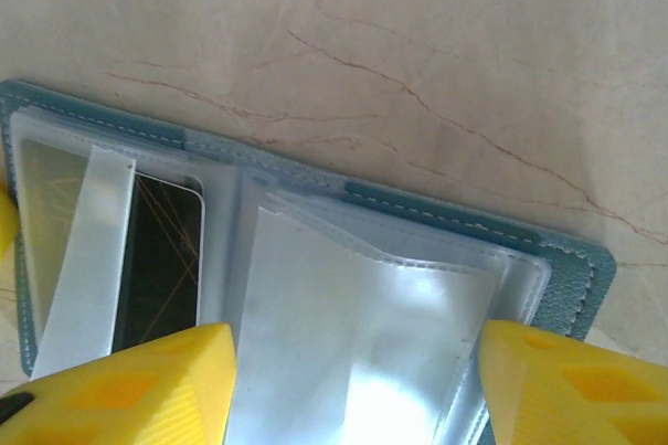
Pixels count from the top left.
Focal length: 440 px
Query: With respect to the gripper, is the black card @ (159, 258) located on the left or on the right?
A. left
B. right
Result: A. left
Query: Estimate how far the card holder @ (574, 284) sits to the left or right of the gripper tips.
A. left 1.8in
B. right 1.8in
Result: B. right 1.8in
Query: I need the approach-axis distance from the fingertips to the card holder @ (574, 284).
Result: 0.2in
Query: How far does the hand need to go straight ahead to be even with the black card @ (159, 258)?
A. 1.0in
B. 0.4in
Result: A. 1.0in
